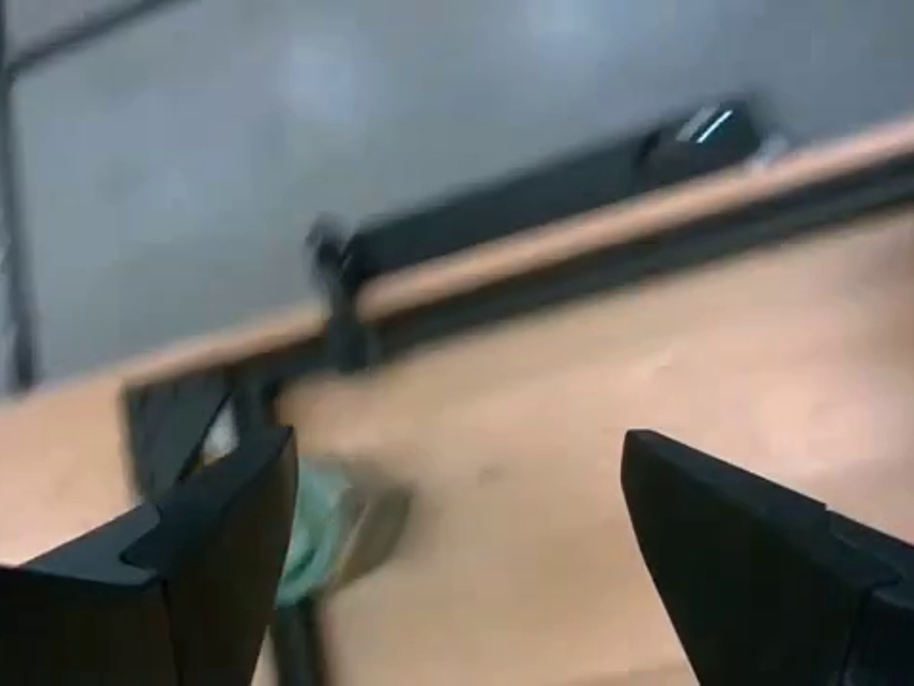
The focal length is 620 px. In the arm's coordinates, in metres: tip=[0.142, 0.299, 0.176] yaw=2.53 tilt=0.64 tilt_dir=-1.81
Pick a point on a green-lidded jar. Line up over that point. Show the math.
Green-lidded jar: at (322, 534)
Spot straight below the gripper: (521, 485)
Gap right in the picture ≈ -0.078 m
Gap up in the picture ≈ -0.021 m
Picture right, in the arm's axes = (cos(yaw), sin(yaw)) = (cos(2.53), sin(2.53)) = (-0.819, 0.574)
Picture up, in the arm's axes = (-sin(yaw), cos(yaw)) = (-0.574, -0.819)
Move = gap right × picture right + gap up × picture up = -0.078 × (-0.819, 0.574) + (-0.021) × (-0.574, -0.819) = (0.076, -0.028) m
Target = tip + move = (0.142, 0.299) + (0.076, -0.028) = (0.218, 0.271) m
Distance to move = √(0.076² + (-0.028)²) = 0.081 m
Already lined up (within 0.02 m)? 0.081 ≥ 0.02, so no
